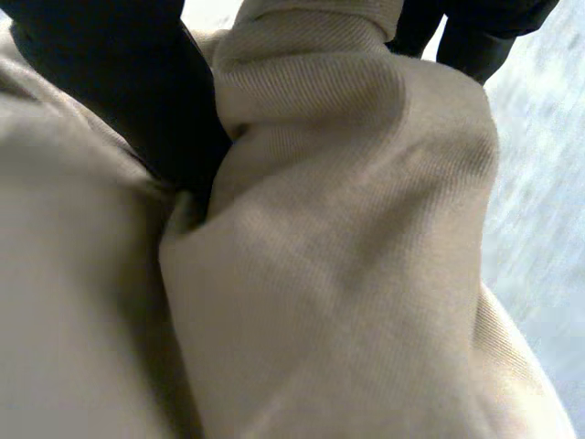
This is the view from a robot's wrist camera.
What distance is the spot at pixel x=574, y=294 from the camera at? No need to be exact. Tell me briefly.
The camera is separated from the spot at pixel x=574, y=294 by 47 cm.
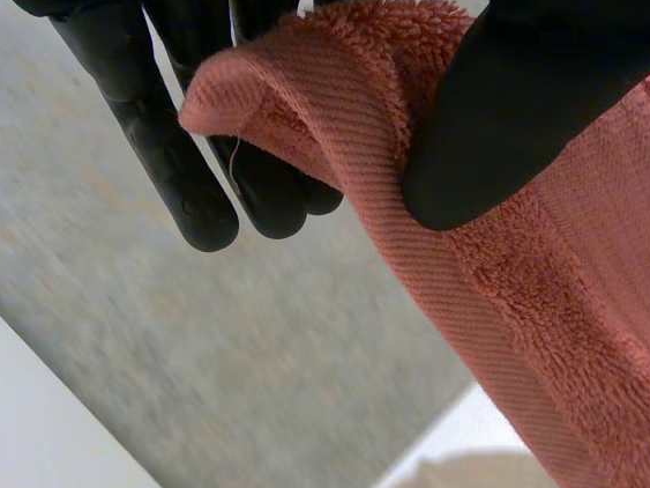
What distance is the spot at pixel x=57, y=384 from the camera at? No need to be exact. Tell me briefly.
The camera is separated from the spot at pixel x=57, y=384 by 63 cm.
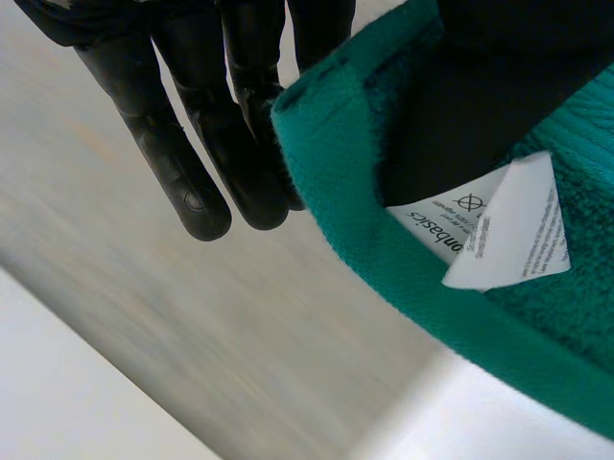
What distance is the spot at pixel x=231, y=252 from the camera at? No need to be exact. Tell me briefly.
The camera is separated from the spot at pixel x=231, y=252 by 54 cm.
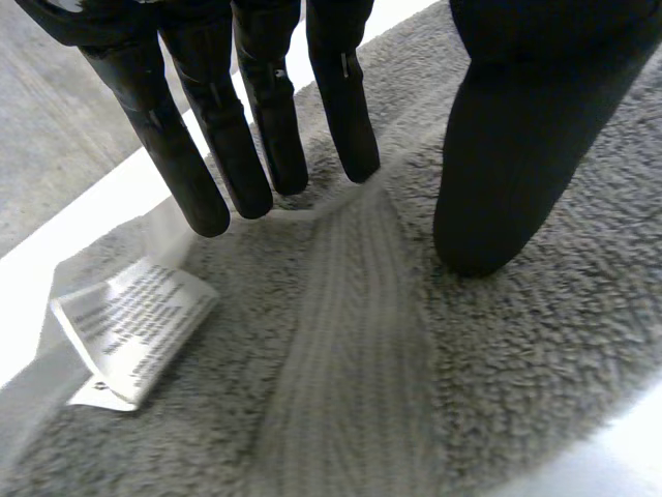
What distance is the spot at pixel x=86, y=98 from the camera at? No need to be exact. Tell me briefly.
The camera is separated from the spot at pixel x=86, y=98 by 49 cm.
